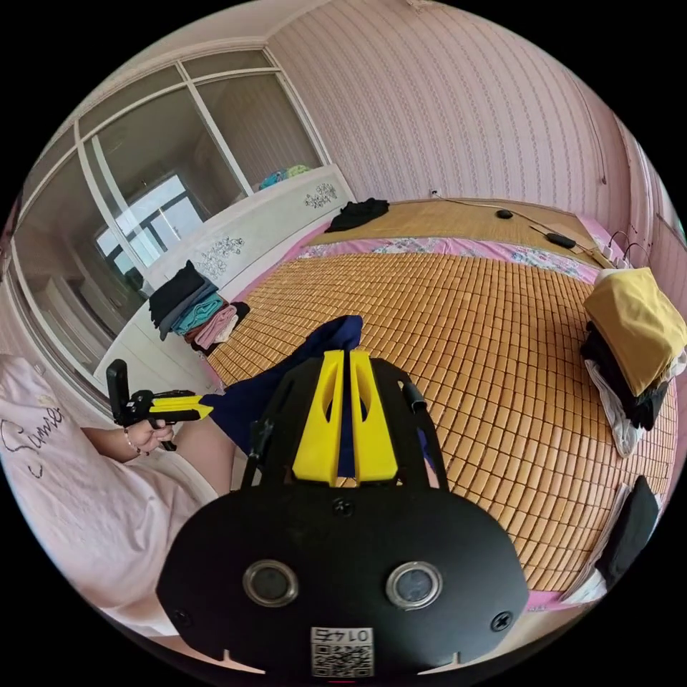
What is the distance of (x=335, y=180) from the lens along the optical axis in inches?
47.82

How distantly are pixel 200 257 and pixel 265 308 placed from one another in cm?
55.3

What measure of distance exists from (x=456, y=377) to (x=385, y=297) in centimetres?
29.0

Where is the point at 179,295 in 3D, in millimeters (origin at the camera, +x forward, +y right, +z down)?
(557, -585, -197)

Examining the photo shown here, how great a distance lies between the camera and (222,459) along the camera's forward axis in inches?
13.89

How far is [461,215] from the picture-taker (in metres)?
0.730

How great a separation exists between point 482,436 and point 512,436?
47 mm

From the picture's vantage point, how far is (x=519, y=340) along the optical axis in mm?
291

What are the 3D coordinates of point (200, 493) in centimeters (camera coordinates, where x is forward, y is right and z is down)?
(24.6, -25.4, 25.0)

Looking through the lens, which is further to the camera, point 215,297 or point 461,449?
point 215,297

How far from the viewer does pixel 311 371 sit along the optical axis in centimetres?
9.8

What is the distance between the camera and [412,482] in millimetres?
53

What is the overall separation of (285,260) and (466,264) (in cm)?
94.7

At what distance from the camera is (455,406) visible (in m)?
0.270

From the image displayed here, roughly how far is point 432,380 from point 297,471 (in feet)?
0.990

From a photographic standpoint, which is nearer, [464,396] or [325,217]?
[464,396]

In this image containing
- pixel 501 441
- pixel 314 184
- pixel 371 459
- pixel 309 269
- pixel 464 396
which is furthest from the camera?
pixel 314 184

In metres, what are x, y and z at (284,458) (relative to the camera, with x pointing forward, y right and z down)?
(0.061, -0.021, 0.036)

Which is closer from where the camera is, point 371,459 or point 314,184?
point 371,459

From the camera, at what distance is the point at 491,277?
413mm

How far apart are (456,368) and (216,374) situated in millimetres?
674

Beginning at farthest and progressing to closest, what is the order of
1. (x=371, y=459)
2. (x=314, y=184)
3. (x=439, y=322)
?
1. (x=314, y=184)
2. (x=439, y=322)
3. (x=371, y=459)

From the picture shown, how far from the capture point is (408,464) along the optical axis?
0.059 meters
